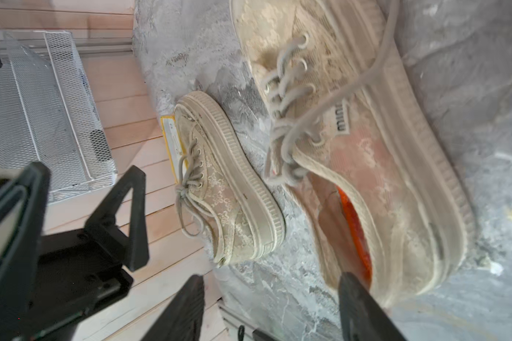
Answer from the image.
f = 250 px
Depth aside, aligning with the shoe at (x=354, y=103) needs a move of 47 millimeters to the right and 46 millimeters up.
For the fingertips to be even with the orange insole at (x=354, y=229), the arm must advance 68 millimeters.
The approach-axis offset between the TCP and the shoe at (x=354, y=103) is 78 millimeters.
